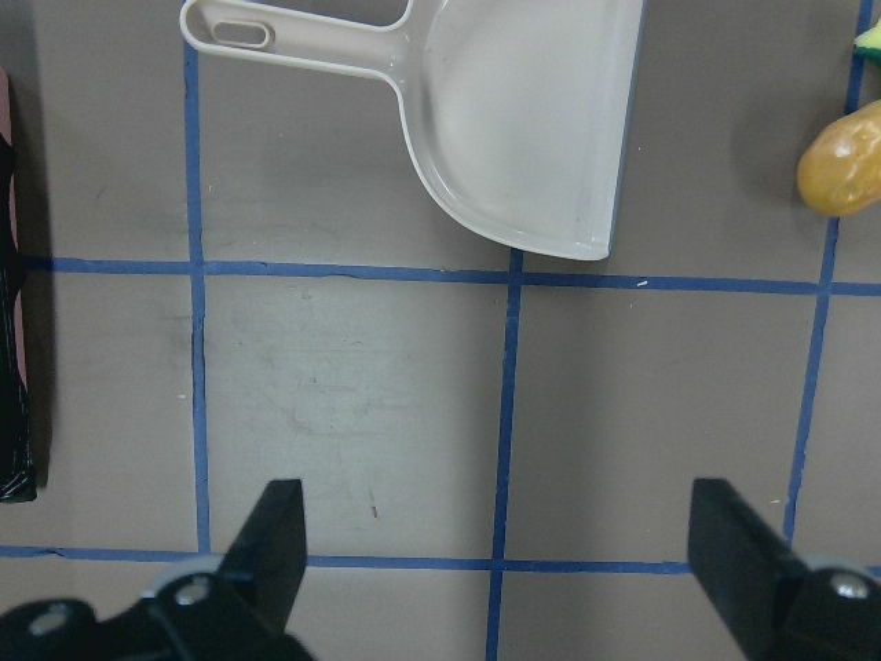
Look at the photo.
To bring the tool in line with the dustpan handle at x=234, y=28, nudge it left.
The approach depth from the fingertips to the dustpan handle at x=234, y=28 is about 26.2 cm.
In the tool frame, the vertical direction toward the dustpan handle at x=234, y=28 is up.
